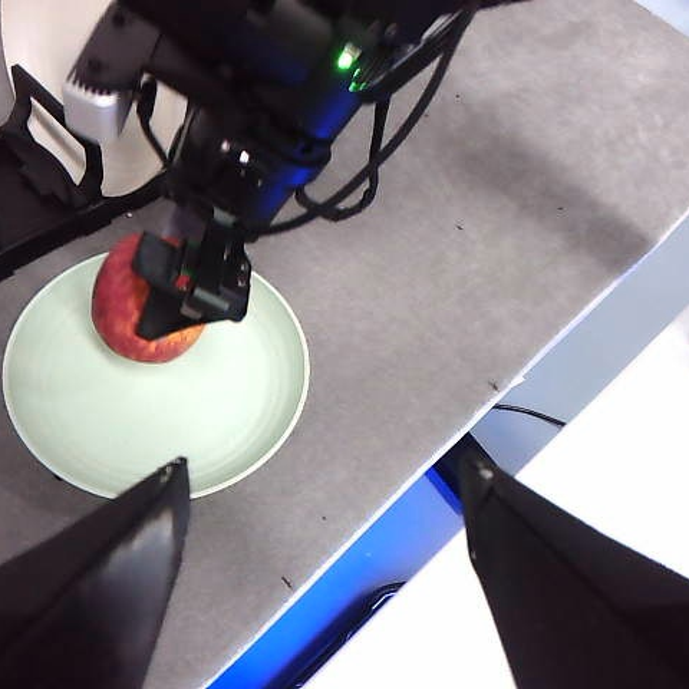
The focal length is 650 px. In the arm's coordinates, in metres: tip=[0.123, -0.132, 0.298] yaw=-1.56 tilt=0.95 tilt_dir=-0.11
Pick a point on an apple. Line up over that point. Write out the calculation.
Apple: pixel (131, 309)
Where the gripper would land: (244, 674)
Error right in the picture ≈ -0.088 m
Error up in the picture ≈ 0.194 m
Picture right, in the arm's axes = (cos(yaw), sin(yaw)) = (cos(-1.56), sin(-1.56)) = (0.011, -1.000)
Picture up, in the arm's axes = (-sin(yaw), cos(yaw)) = (1.000, 0.011)
Move = error right × picture right + error up × picture up = -0.088 × (0.011, -1.000) + 0.194 × (1.000, 0.011) = (0.193, 0.090) m
Target = tip + move = (0.123, -0.132) + (0.193, 0.090) = (0.316, -0.042) m
Distance to move = √(0.193² + 0.090²) = 0.213 m
Lined up to begin with (within 0.02 m)? 0.213 ≥ 0.02, so no
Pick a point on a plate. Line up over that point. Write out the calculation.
Plate: pixel (231, 415)
Where the gripper would land: (244, 674)
Error right in the picture ≈ -0.020 m
Error up in the picture ≈ 0.157 m
Picture right, in the arm's axes = (cos(yaw), sin(yaw)) = (cos(-1.56), sin(-1.56)) = (0.011, -1.000)
Picture up, in the arm's axes = (-sin(yaw), cos(yaw)) = (1.000, 0.011)
Move = error right × picture right + error up × picture up = -0.020 × (0.011, -1.000) + 0.157 × (1.000, 0.011) = (0.157, 0.022) m
Target = tip + move = (0.123, -0.132) + (0.157, 0.022) = (0.280, -0.110) m
Distance to move = √(0.157² + 0.022²) = 0.159 m
Lined up to begin with (within 0.02 m)? 0.159 ≥ 0.02, so no
